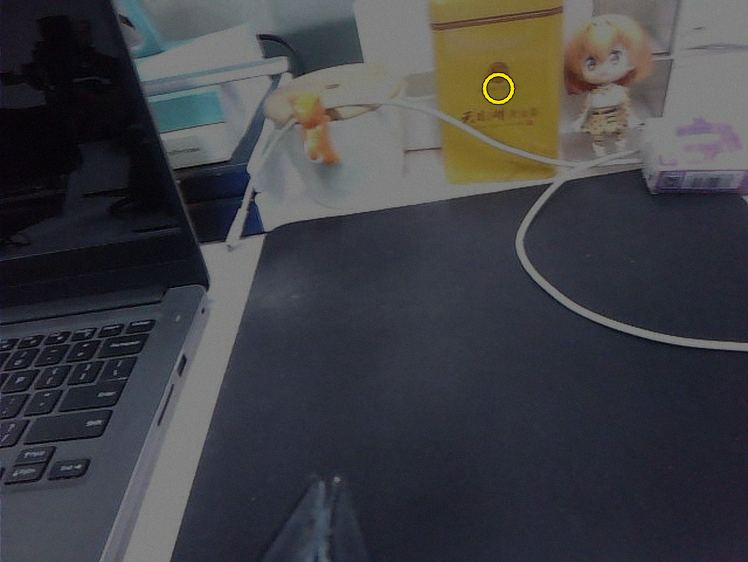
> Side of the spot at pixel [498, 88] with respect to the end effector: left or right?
right
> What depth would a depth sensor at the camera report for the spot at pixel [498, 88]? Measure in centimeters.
36.5
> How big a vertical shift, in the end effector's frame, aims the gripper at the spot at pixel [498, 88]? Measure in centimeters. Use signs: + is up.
+0.2
